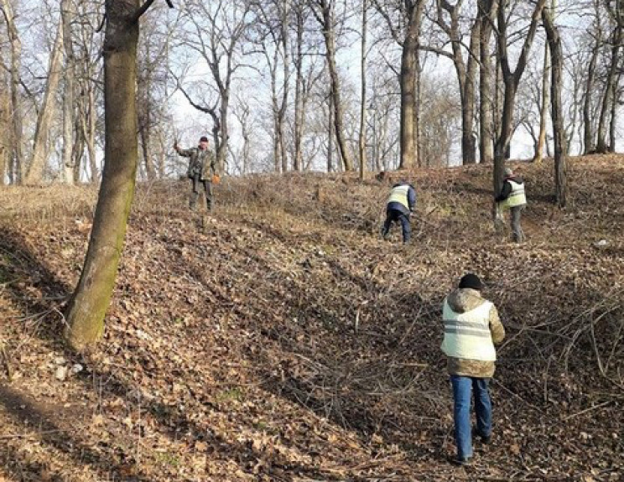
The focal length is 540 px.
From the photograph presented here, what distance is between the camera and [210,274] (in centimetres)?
873

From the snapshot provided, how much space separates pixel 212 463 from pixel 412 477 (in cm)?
184

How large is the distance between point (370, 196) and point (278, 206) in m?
2.77

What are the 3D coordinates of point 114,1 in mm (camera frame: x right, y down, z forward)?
(-2245, -2726, 6109)

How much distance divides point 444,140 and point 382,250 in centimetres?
3638

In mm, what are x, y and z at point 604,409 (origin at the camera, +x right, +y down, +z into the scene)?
(3288, 1896, 6047)

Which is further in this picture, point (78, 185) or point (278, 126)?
point (278, 126)

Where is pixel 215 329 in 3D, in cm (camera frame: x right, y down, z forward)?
(-136, 125, 753)

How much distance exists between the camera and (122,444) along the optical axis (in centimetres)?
486

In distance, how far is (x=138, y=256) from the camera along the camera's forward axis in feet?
28.5

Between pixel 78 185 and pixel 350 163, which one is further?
pixel 350 163

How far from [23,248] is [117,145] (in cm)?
277

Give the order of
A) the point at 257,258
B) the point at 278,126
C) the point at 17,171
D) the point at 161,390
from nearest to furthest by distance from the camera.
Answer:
the point at 161,390, the point at 257,258, the point at 278,126, the point at 17,171

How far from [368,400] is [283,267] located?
3.44 m

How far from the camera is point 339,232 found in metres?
11.6

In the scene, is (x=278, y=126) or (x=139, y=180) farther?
(x=278, y=126)

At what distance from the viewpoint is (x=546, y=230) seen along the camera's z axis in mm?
12305

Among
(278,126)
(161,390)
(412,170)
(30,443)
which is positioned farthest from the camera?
(278,126)

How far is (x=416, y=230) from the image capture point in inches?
508

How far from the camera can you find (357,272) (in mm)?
9438

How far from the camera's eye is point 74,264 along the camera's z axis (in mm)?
7875

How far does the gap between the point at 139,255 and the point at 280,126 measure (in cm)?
1873

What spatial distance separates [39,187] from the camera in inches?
577
